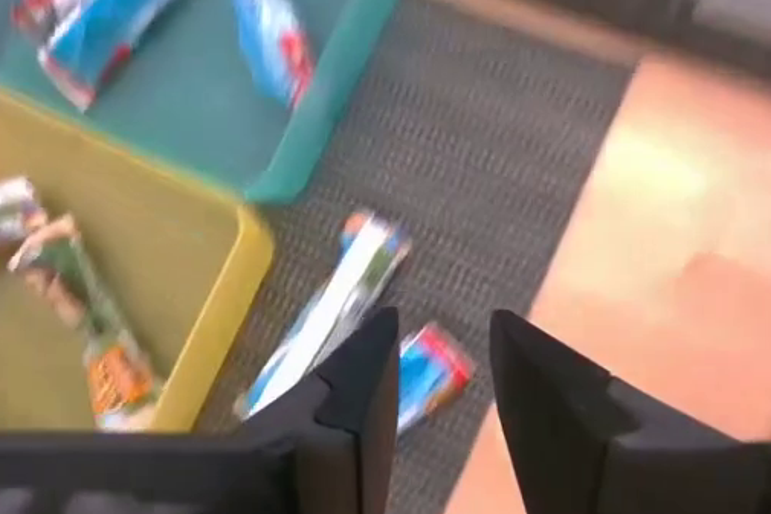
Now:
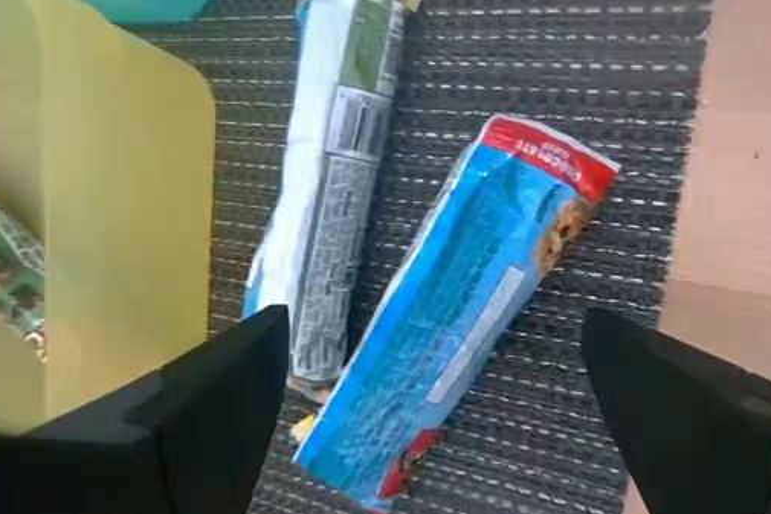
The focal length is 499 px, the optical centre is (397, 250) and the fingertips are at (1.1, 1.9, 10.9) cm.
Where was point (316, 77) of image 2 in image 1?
[347, 278]
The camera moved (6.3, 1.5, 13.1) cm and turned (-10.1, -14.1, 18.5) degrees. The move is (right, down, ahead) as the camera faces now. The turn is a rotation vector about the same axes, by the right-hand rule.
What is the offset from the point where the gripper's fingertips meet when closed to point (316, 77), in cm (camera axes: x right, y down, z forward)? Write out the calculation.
Same point in image 1: (347, 278)
Lens distortion: small
Corrected for the turn = (347, 278) rotated by (10.1, 14.1, -18.5) degrees = (466, 185)
Parallax in x = 466 − 316 = 150 px
Pixels from centre = 466 − 397 = 69 px
Depth = (focal length × move right − pixels from centre × move ahead) ÷ parallax = (499 × 6.3 − 69 × 13.1) ÷ 150 = (3143.7 − 903.9) ÷ 150 = 2239.8 ÷ 150 = 14.9 cm
Right of the camera = (x − centre x) × depth ÷ focal length = (316 − 397) × 14.9 ÷ 499 = -2.4 cm
Down from the camera = (y − centre y) × depth ÷ focal length = (77 − 250) × 14.9 ÷ 499 = -5.2 cm
From the fingertips = (right, down, depth) − fingertips = (-2.4, -5.2, 14.9) − (1.1, 1.9, 10.9) = (-3.5, -7.1, 4.0) cm
Between the fingers? no
